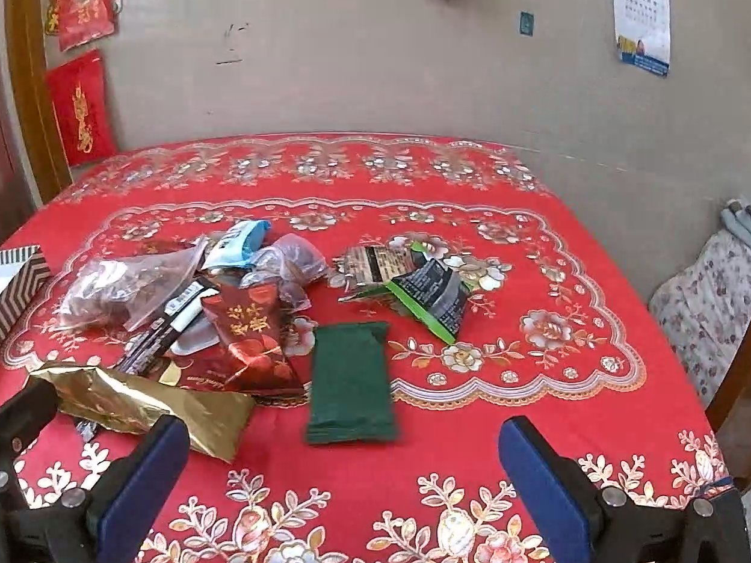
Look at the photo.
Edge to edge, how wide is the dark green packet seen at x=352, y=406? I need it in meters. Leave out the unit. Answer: 0.047
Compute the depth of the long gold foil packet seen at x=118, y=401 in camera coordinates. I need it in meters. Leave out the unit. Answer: 0.169
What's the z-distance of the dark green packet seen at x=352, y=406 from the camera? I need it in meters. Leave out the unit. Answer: 0.208
